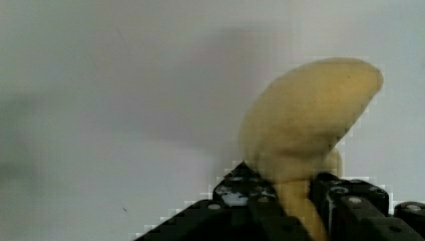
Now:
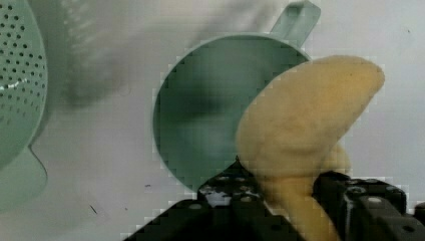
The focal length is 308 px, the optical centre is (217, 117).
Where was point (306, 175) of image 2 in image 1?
moved
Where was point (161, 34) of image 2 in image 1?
out of view
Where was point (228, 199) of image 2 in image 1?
on the gripper
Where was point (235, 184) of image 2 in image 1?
on the gripper
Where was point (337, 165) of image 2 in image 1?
moved
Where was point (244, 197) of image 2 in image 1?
on the gripper
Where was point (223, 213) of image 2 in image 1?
on the gripper
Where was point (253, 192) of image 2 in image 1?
on the gripper
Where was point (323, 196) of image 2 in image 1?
on the gripper
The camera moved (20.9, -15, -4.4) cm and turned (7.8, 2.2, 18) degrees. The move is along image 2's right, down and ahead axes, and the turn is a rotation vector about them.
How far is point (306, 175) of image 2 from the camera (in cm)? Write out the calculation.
Same point in image 1: it moved, so can't triangulate
Depth by eye ≈ 14.0 cm
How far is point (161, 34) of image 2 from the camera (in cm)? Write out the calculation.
Same point in image 1: out of view, so can't triangulate
Depth by eye ≈ 30.8 cm
